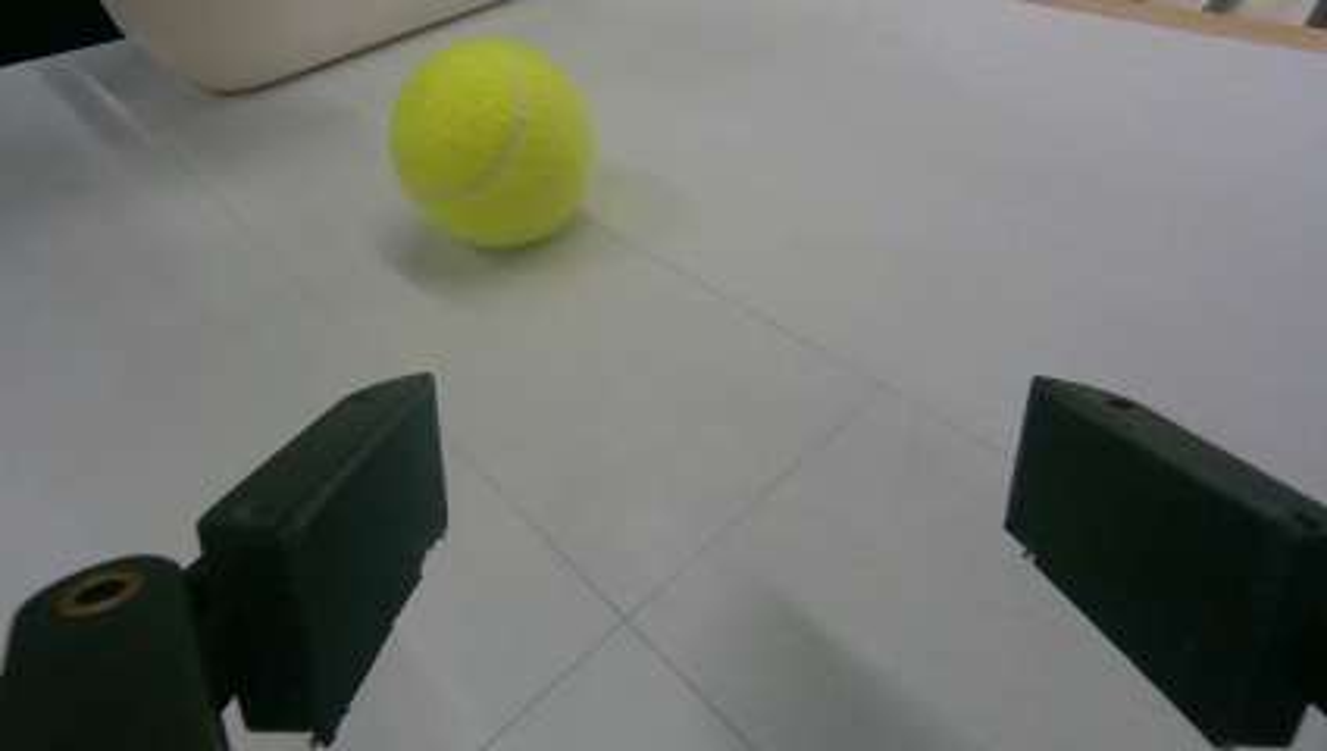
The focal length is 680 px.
**For this image, determine the depth of the tennis ball. Answer in centimetres.**
Roughly 20.1 centimeters

**Does the tennis ball surpass 10 centimeters in width? Yes or no?**
No

